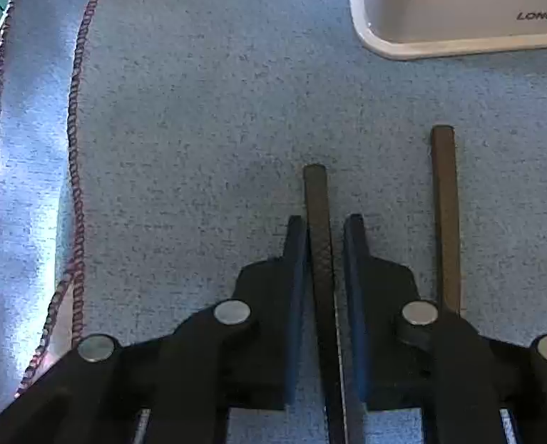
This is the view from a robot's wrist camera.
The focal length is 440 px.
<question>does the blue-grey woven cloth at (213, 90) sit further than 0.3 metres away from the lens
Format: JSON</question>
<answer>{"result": false}</answer>
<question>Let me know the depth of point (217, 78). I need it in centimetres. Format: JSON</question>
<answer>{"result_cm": 15.4}</answer>
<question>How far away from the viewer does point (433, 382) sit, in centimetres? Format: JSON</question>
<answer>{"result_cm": 6.7}</answer>
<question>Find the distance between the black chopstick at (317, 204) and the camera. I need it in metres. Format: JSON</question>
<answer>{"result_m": 0.137}</answer>
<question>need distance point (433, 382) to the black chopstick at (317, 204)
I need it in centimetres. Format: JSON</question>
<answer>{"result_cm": 7.9}</answer>
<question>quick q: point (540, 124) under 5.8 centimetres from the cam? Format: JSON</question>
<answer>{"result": false}</answer>
